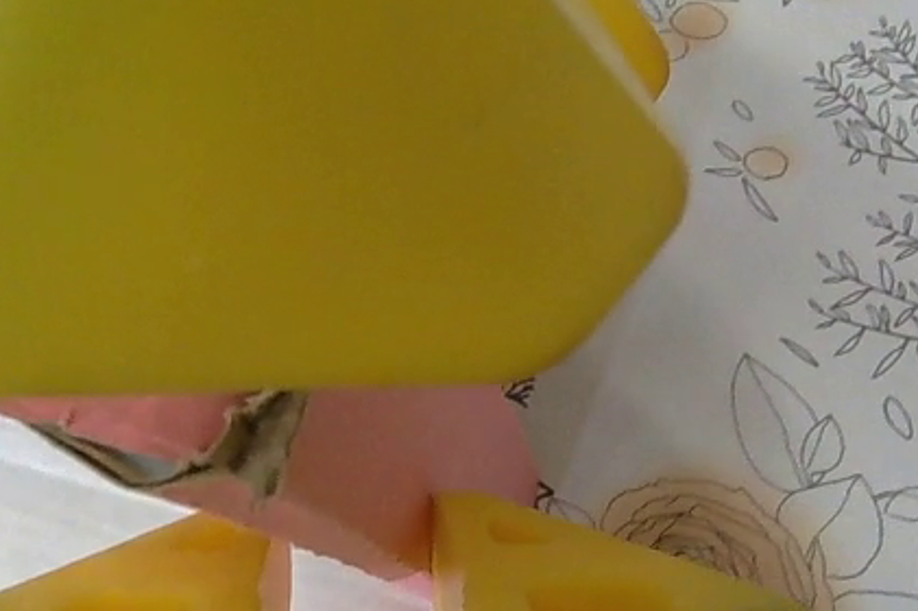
In the wrist camera view, aligning the jaws with the paper box at (369,483) takes a move of 0.1 cm right and 1.1 cm up.
